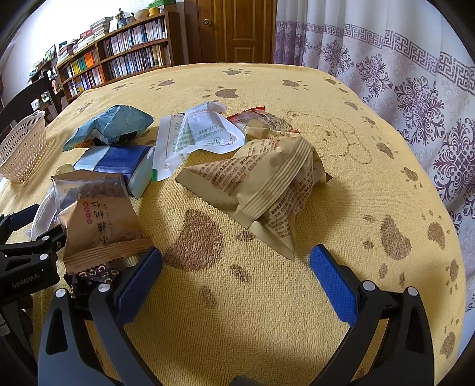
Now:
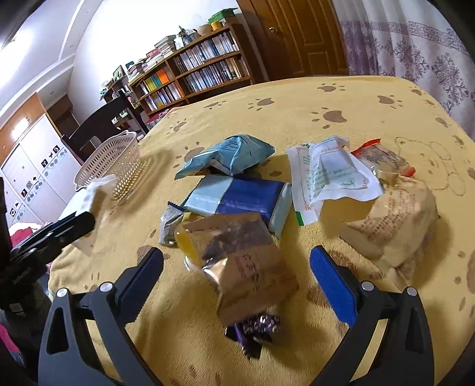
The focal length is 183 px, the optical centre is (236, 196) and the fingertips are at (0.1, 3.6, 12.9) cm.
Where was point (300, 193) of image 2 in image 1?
[163, 154]
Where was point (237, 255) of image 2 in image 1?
[87, 200]
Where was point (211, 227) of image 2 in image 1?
[73, 180]
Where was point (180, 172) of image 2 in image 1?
[67, 143]
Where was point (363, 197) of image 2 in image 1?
[223, 150]
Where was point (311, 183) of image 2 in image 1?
[176, 144]
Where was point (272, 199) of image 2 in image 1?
[136, 161]
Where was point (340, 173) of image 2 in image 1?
[205, 132]
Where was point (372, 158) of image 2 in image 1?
[247, 120]
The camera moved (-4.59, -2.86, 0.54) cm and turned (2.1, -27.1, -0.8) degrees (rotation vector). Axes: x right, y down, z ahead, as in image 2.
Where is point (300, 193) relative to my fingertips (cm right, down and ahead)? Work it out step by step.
Same point in image 1: (163, 154)
Lens distortion: too large to triangulate
Depth by eye ≈ 15.2 cm
Right of the camera ≈ 5.6 cm
Down from the camera ≈ -0.2 cm
Offset = (right, down, depth) - fingertips = (5.6, -0.2, 15.2) - (0.1, 3.6, 12.9) = (5.5, -3.8, 2.3) cm
Is that point where the fingertips would close? no
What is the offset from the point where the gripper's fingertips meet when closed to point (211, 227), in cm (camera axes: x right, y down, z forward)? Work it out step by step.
Same point in image 1: (73, 180)
Lens distortion: too large to triangulate
Depth by eye ≈ 13.1 cm
Right of the camera = (x - centre x) * depth / focal length = (211 - 236) * 13.1 / 183 = -1.8 cm
Down from the camera = (y - centre y) * depth / focal length = (227 - 196) * 13.1 / 183 = 2.2 cm
Offset = (right, down, depth) - fingertips = (-1.8, 2.2, 13.1) - (0.1, 3.6, 12.9) = (-1.9, -1.4, 0.2) cm
Is that point where the fingertips would close? maybe
